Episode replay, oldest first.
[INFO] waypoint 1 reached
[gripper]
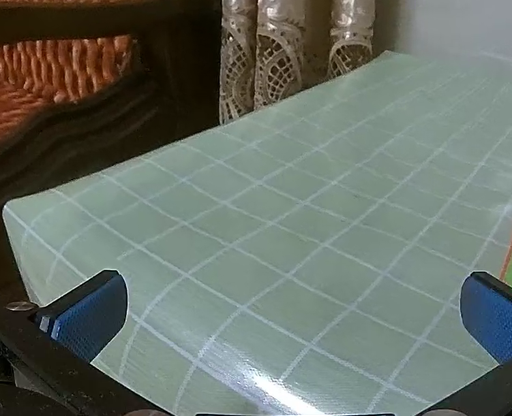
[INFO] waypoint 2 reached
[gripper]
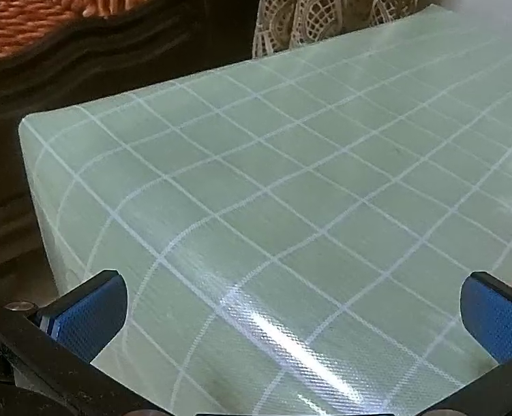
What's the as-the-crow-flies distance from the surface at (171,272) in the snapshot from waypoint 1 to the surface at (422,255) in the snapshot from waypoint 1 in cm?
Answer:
13.3
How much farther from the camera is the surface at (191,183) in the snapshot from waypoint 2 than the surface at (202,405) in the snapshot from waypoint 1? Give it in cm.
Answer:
4.6
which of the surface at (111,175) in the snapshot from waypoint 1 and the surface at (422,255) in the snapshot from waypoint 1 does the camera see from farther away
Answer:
surface at (111,175) in the snapshot from waypoint 1
